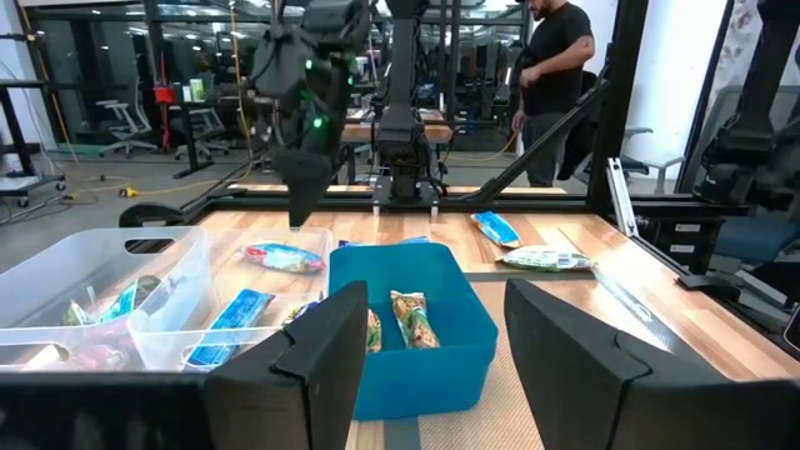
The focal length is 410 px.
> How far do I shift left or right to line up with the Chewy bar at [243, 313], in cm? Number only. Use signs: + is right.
-17
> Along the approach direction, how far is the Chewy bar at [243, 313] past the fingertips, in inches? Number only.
9
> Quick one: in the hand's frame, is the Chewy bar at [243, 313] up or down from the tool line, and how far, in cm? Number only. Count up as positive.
-15
